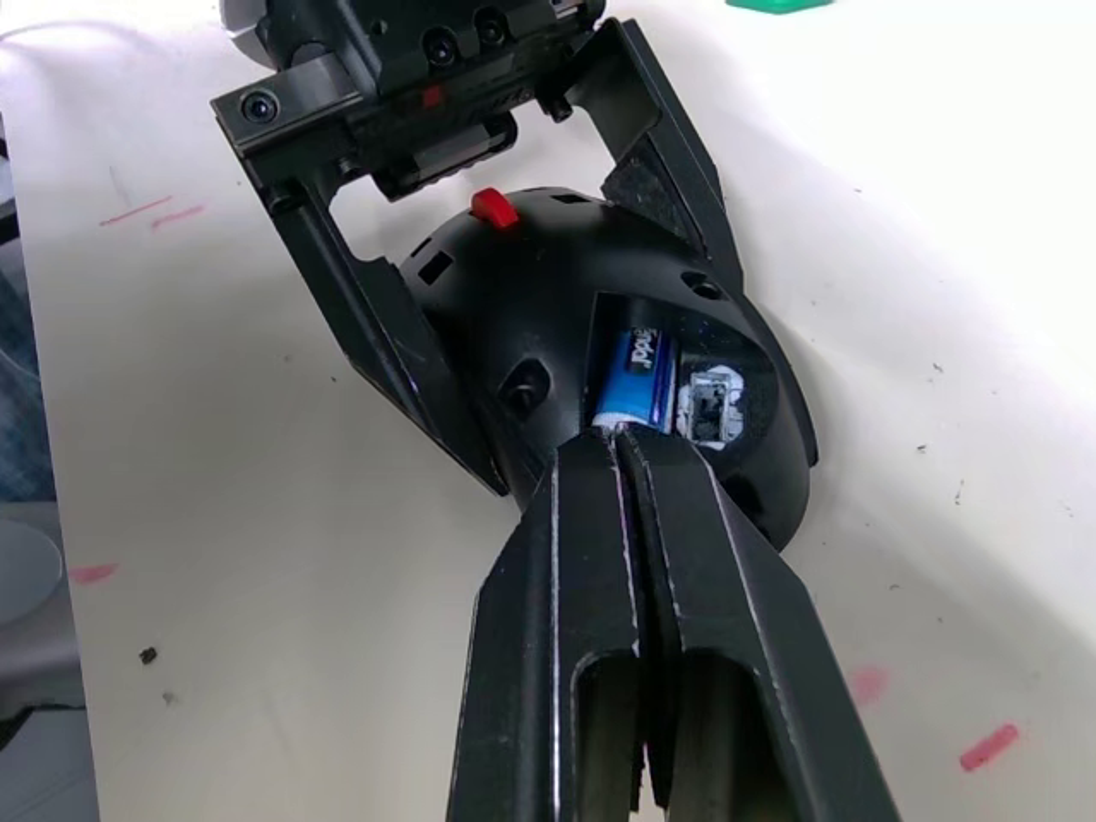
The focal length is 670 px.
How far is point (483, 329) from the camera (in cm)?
13.7
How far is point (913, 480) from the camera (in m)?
0.142
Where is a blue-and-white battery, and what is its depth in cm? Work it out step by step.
Position in the image: (641, 389)
Endpoints: (608, 376), (673, 383)
Size in pixels = sqrt((673 - 608)^2 + (383 - 376)^2) = 65 px
Physical size: about 1.2 cm
Depth = focal length * physical size / size in pixels = 670 * 1.2 / 65 = 12.4 cm
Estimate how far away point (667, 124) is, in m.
0.151
